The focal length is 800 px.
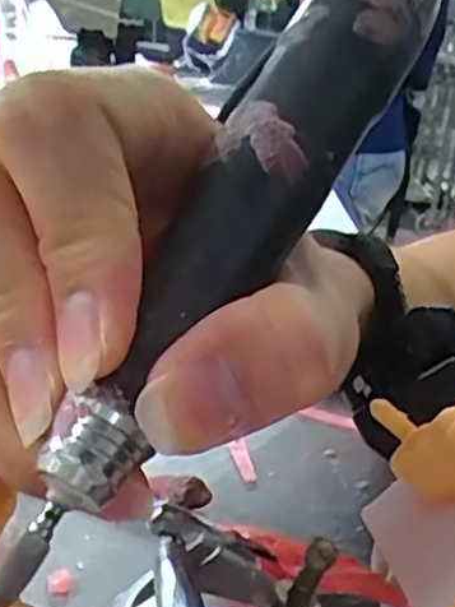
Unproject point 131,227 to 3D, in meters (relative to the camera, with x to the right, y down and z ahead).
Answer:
(-0.015, -0.012, 0.131)

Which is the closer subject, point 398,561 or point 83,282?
point 83,282

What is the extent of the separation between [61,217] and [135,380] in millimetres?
28

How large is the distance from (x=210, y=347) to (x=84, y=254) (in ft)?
0.081

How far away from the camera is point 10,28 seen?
1.162 m

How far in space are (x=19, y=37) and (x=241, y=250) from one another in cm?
116.7

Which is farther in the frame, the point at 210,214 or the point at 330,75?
the point at 330,75

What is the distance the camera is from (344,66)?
0.170 m

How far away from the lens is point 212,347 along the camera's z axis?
0.129 m

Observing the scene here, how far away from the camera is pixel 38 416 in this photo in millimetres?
130

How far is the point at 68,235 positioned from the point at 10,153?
1.5 cm

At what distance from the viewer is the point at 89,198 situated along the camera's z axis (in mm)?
128

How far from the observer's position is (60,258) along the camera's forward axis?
0.429 ft

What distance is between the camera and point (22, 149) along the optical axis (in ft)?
0.411

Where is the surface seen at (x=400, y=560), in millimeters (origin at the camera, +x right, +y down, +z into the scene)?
(41, 61, 184)

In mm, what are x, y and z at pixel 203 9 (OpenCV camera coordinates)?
(-45, -562, 1591)

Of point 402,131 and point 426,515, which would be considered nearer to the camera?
point 426,515

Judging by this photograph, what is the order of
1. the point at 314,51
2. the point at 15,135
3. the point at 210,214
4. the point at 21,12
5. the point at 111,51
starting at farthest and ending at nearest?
the point at 21,12 → the point at 111,51 → the point at 314,51 → the point at 210,214 → the point at 15,135

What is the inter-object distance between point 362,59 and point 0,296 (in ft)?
0.297

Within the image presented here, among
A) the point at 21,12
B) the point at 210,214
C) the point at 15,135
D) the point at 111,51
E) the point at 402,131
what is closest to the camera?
the point at 15,135

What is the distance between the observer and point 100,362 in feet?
0.409

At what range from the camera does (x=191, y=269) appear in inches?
5.51

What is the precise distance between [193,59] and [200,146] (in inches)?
60.81
